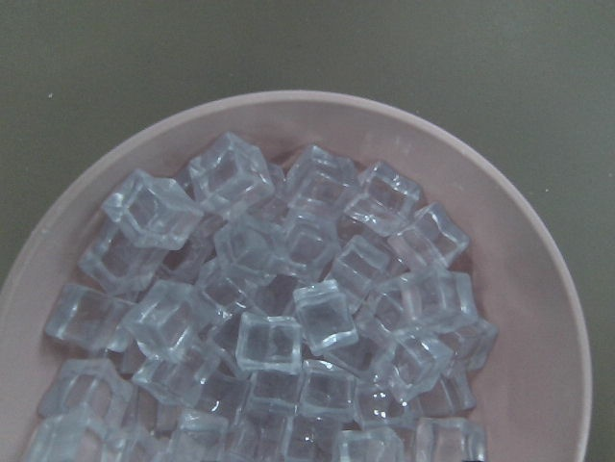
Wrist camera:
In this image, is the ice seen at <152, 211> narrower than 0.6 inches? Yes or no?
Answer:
No
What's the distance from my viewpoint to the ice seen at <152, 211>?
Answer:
6.5 inches
